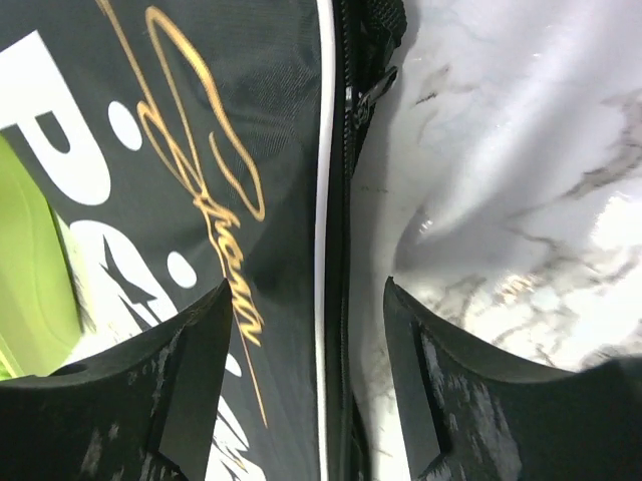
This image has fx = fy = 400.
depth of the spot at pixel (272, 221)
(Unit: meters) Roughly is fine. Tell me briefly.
The z-distance from the camera to the spot at pixel (272, 221) is 0.14 m.

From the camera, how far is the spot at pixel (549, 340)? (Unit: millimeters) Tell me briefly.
The distance from the camera to the spot at pixel (549, 340) is 138 mm.

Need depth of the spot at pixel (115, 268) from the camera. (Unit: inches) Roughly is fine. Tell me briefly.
The depth of the spot at pixel (115, 268) is 9 in.

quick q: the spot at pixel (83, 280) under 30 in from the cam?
Yes.

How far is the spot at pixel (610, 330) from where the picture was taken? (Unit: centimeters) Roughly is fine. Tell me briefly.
The spot at pixel (610, 330) has a depth from the camera of 12 cm.

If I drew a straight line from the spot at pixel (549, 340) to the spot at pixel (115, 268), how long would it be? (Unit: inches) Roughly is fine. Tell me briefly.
Going straight from the spot at pixel (549, 340) to the spot at pixel (115, 268) covers 9 in.

